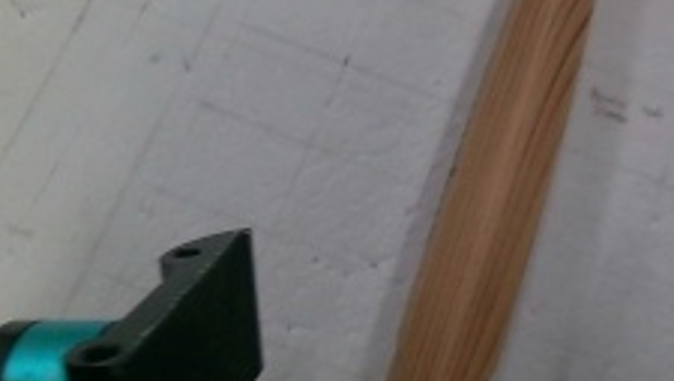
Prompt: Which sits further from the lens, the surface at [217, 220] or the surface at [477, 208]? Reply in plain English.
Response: The surface at [217, 220] is more distant.

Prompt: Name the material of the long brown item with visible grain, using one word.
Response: Wood

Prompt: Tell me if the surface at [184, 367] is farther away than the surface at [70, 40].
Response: no

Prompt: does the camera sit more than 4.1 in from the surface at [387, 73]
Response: yes

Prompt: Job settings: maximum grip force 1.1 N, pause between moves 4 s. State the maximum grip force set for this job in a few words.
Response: 1.1 N

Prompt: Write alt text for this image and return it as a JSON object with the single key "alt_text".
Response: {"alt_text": "A strip of brown wood on a scuffed white surface, with a black and teal gripper part in the lower left corner."}

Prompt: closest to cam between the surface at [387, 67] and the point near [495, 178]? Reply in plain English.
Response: Should be the point near [495, 178].

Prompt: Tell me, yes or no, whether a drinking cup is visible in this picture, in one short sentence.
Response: No, there is no drinking cup visible.

